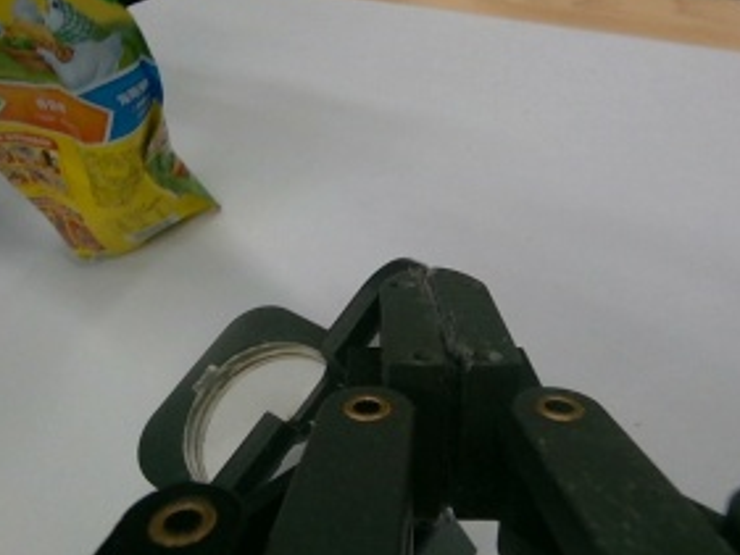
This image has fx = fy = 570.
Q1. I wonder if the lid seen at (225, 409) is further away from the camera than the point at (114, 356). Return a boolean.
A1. false

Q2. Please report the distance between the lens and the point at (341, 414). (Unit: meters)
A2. 0.071 m

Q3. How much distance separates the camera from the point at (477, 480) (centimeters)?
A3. 8.1 cm

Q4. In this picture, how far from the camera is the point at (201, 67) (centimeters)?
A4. 49.0 cm

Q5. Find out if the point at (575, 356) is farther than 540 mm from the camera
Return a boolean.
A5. false

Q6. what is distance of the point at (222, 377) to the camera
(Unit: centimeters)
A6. 20.2 cm

